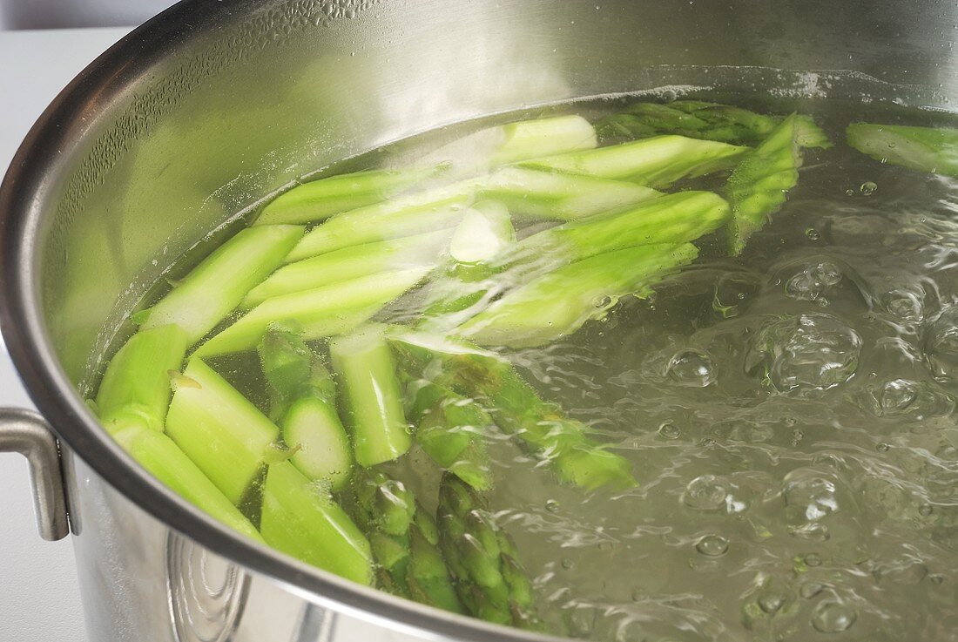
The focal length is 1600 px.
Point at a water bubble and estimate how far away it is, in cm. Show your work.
Position in the image: (805, 353)
Opposite edges: (746, 356), (860, 348)
Apparent size = √((860 − 746)² + (356 − 348)²) = 114 px
Physical size ≈ 2.2 cm
Distance = focal length × physical size ÷ apparent size = 1600 × 2.2 ÷ 114 = 30.9 cm
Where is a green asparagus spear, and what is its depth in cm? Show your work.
Position in the image: (516, 408)
Opposite edges: (394, 328), (630, 486)
Apparent size = √((630 − 394)² + (486 − 328)²) = 284 px
Physical size ≈ 5.4 cm
Distance = focal length × physical size ÷ apparent size = 1600 × 5.4 ÷ 284 = 30.4 cm
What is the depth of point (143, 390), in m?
0.31
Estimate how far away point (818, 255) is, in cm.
34.3
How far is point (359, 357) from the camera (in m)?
0.32
